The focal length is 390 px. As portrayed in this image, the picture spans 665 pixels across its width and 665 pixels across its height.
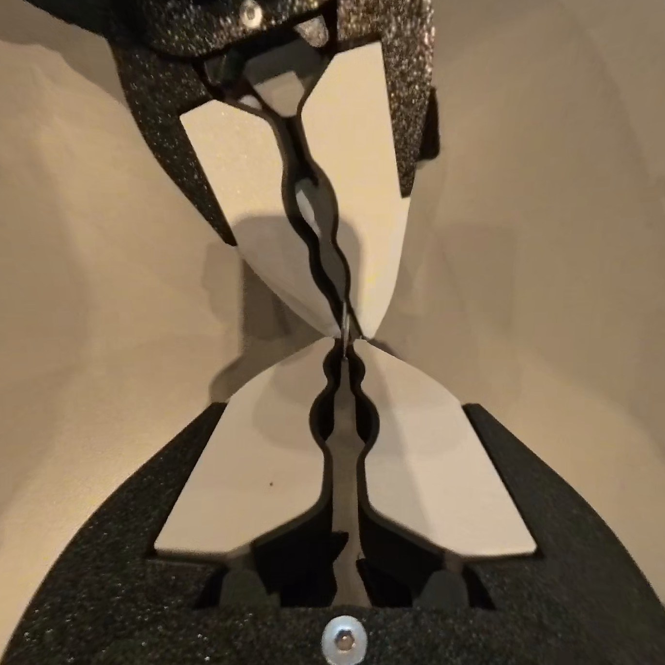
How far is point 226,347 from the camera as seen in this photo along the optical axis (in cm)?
18.5

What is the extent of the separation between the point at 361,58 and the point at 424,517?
0.120 m

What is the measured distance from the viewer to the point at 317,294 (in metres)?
0.145

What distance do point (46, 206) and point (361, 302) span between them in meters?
0.145

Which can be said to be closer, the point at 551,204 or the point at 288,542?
the point at 288,542

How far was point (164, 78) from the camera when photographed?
4.94 inches

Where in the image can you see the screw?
(346, 329)

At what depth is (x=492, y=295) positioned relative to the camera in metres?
0.229

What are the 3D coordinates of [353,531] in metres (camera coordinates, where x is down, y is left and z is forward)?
(0.098, -0.011, 0.179)

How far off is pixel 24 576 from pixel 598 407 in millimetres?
301

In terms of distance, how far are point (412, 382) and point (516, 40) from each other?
0.936 feet

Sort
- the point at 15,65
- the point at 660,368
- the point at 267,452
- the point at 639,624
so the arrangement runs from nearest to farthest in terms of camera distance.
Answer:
the point at 639,624, the point at 267,452, the point at 15,65, the point at 660,368

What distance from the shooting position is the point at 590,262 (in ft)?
0.831

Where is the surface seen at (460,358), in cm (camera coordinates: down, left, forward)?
(1.7, -7.2, 21.5)

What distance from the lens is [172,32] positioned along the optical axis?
0.118 m

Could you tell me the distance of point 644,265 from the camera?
265mm

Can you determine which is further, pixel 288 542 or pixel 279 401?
pixel 279 401

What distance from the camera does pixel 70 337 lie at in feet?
0.559
